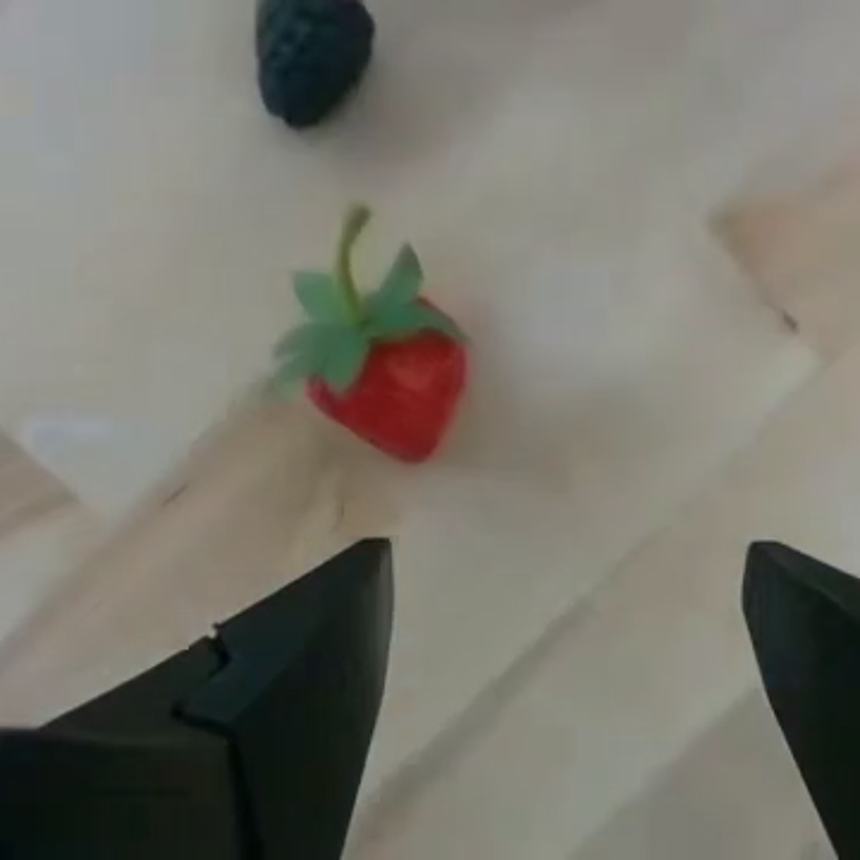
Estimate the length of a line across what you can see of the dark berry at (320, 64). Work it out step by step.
True size ~ 2.0 cm
Edges: (259, 64), (369, 64)
Apparent size = 369 - 259 = 110 px
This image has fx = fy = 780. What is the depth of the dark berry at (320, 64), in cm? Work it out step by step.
Depth = focal length * true size / apparent size = 780 * 2.0 / 110 = 14.2 cm
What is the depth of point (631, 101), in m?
0.170
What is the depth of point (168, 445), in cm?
15.9
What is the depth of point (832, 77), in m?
0.183
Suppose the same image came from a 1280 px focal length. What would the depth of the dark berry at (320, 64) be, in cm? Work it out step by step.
Depth = focal length * true size / apparent size = 1280 * 2.0 / 110 = 23.3 cm
